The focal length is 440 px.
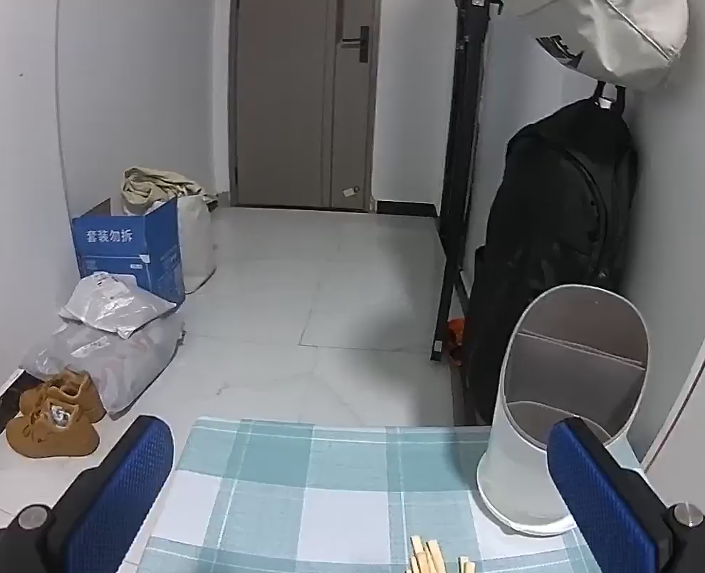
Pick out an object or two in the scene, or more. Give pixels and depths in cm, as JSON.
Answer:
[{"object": "checked tablecloth", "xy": [288, 527], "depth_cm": 30.3}, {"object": "checked counter", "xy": [288, 492], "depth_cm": 33.7}]

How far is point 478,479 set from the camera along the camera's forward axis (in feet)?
1.12

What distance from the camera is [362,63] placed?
7.081 ft

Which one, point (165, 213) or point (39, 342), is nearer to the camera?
point (39, 342)

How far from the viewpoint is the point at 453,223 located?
1.05 meters

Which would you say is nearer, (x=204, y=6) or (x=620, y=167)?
(x=620, y=167)

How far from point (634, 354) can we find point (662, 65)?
28.7 cm

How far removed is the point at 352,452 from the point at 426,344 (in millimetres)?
928

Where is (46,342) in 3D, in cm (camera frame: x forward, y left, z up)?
(98.6, 84.1, -14.5)

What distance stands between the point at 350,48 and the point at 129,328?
1.85 meters

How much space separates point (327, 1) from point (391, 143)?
0.89 metres

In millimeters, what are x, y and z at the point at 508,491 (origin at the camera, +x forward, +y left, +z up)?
(292, -118, -154)

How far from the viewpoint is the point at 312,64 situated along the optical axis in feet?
7.13

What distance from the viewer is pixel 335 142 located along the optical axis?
93.11 inches

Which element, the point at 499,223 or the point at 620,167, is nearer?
the point at 620,167

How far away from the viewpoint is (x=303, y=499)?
1.083 feet

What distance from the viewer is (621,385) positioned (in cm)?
27.0

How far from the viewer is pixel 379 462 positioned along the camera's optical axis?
37.3cm
